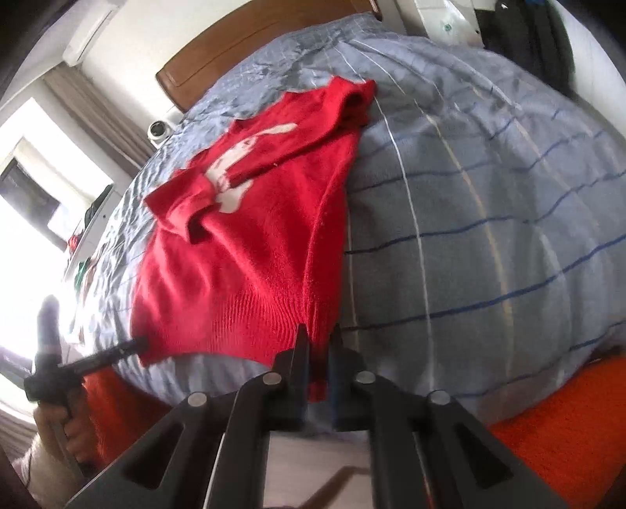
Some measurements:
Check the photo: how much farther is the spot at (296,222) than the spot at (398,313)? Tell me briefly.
Just about 2.0 in.
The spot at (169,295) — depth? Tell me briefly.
9.1 in from the camera.
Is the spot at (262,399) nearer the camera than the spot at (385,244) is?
Yes
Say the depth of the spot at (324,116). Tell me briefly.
The camera is 10.7 in from the spot at (324,116).
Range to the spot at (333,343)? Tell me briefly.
It's roughly 4.0 in from the lens.
